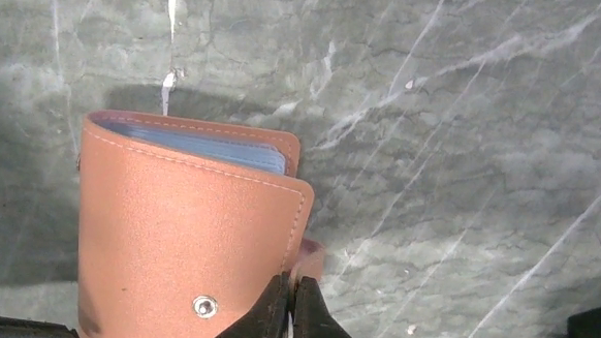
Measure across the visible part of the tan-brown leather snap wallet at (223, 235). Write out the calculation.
Actual span ≈ 7.5 cm
Edge pixels: (80, 235), (303, 235)
Span in the image = 303 - 80 = 223 px
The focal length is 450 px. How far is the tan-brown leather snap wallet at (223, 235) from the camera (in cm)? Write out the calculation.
Distance from the camera = focal length * actual span / span in the image = 450 * 7.5 / 223 = 15.1 cm
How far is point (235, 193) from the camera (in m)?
0.14
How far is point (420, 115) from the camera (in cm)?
16.7
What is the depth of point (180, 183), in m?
0.14
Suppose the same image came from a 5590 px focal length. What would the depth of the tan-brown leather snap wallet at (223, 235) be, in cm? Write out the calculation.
Distance from the camera = focal length * actual span / span in the image = 5590 * 7.5 / 223 = 188.0 cm
